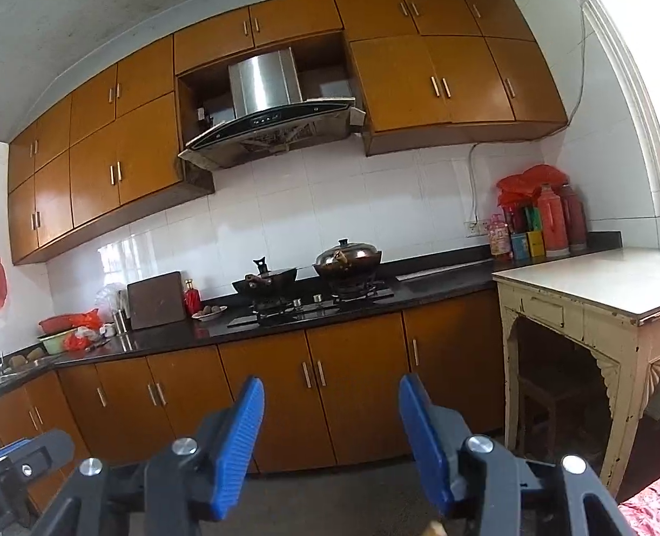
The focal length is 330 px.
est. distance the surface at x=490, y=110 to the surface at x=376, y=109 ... 57 centimeters
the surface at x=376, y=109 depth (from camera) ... 137 centimeters
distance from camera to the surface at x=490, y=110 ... 134 centimeters
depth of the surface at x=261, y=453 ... 130 centimeters
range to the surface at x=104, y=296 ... 181 centimeters
